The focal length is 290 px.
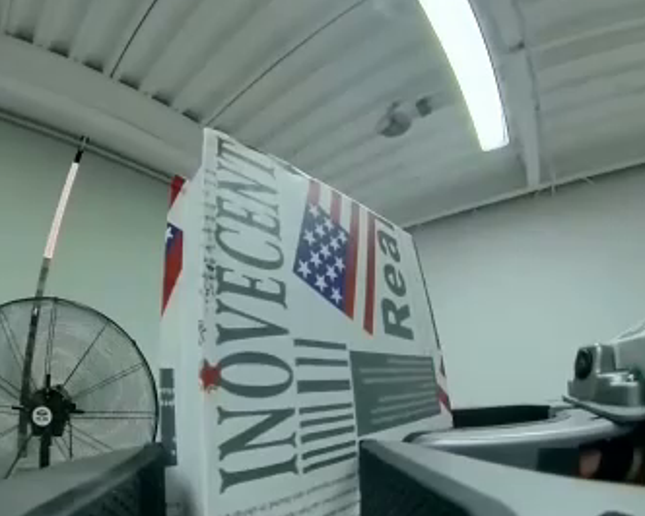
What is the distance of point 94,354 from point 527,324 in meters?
2.967

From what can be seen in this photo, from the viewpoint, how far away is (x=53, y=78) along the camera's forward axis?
1.106m

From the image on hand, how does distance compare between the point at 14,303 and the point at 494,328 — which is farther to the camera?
the point at 494,328

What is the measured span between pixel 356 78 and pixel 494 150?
1359mm

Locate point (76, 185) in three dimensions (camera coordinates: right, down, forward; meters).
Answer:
(-1.410, -0.491, 1.352)

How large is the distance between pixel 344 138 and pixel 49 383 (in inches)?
92.03

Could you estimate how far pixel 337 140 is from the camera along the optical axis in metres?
2.258

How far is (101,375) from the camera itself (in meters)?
0.800

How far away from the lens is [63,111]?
1.204 m

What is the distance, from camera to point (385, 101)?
193.4cm

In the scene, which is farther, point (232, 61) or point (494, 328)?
point (494, 328)

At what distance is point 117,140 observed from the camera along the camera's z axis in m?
1.508

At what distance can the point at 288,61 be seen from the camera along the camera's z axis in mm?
1596

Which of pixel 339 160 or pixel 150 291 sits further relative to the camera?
pixel 339 160

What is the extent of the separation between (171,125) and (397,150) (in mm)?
1707

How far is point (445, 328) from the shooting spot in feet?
8.574

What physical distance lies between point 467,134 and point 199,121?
6.542 feet

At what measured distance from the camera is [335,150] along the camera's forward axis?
2.356 meters

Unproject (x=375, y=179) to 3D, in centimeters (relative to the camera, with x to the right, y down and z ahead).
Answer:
(49.7, -72.5, 273.8)

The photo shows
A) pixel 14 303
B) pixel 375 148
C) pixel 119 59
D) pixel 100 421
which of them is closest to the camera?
pixel 14 303

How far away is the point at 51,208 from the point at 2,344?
1.046m

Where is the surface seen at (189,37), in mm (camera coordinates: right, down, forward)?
(-659, -1244, 1337)

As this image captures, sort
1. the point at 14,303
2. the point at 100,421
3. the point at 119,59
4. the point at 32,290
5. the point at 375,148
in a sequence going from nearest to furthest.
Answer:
the point at 14,303 < the point at 100,421 < the point at 32,290 < the point at 119,59 < the point at 375,148
